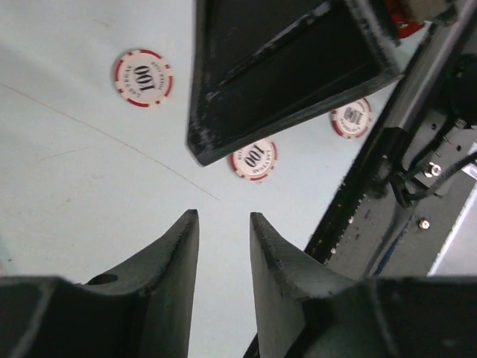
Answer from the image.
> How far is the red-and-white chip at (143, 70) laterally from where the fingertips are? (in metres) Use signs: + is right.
-0.056
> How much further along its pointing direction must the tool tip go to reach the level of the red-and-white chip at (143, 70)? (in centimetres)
12.3
